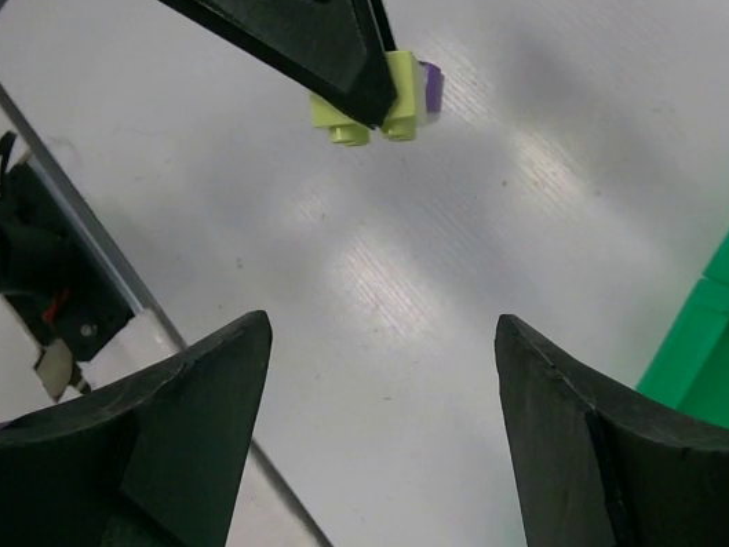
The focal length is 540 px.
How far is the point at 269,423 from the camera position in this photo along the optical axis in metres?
0.44

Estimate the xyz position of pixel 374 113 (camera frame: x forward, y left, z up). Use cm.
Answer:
(14.9, -0.3, 4.4)

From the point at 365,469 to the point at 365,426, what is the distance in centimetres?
3.2

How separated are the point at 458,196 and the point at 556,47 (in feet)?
0.41

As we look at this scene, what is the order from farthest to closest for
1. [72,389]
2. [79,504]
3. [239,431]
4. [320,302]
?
[72,389] > [320,302] > [239,431] > [79,504]

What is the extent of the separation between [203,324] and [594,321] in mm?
310

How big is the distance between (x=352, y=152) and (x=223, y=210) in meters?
0.12

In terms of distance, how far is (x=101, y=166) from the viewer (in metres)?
0.51

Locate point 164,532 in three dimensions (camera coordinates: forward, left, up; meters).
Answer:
(0.089, 0.032, -0.041)

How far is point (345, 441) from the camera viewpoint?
1.363 feet

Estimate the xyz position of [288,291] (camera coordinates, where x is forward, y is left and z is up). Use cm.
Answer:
(43.7, 6.0, -1.4)

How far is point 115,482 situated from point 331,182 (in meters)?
0.36

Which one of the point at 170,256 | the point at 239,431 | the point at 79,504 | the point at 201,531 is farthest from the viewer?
the point at 170,256

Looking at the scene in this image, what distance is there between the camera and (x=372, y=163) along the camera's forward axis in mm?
413

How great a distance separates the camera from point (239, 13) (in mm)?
148

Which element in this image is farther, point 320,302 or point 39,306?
point 39,306

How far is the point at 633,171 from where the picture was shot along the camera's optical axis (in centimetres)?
34.6

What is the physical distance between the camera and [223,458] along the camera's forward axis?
0.12m

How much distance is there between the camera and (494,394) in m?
0.38

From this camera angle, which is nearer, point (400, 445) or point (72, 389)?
point (400, 445)

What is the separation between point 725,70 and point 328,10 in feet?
1.01

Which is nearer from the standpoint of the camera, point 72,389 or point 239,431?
point 239,431

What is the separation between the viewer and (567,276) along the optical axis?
14.16 inches
